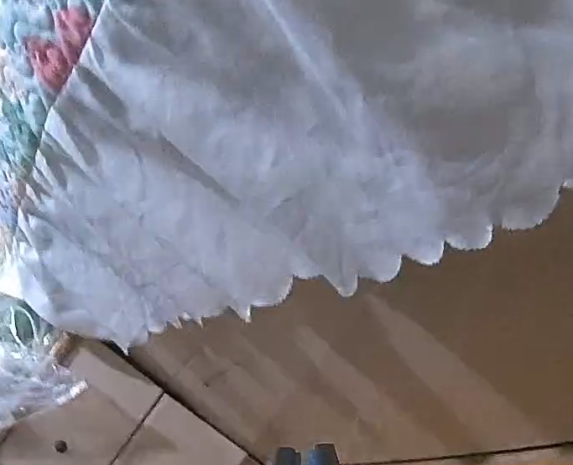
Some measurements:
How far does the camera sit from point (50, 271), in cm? 78.1 cm.
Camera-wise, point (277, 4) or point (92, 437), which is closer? Point (277, 4).
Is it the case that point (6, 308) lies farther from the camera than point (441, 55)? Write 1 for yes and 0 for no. 1
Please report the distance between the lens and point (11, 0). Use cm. 38.5 cm.
